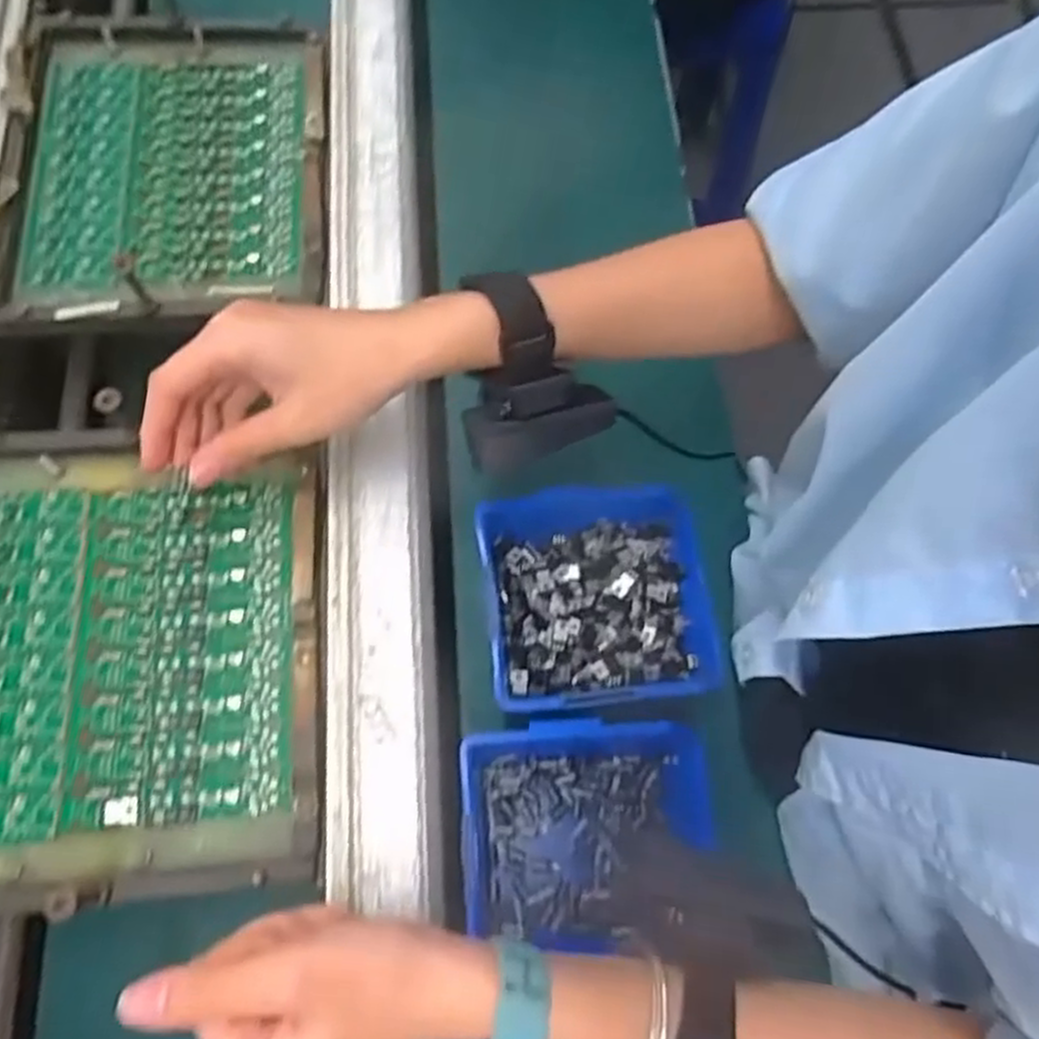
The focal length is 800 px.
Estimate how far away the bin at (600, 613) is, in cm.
46.8
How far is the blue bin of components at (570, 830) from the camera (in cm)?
43.0
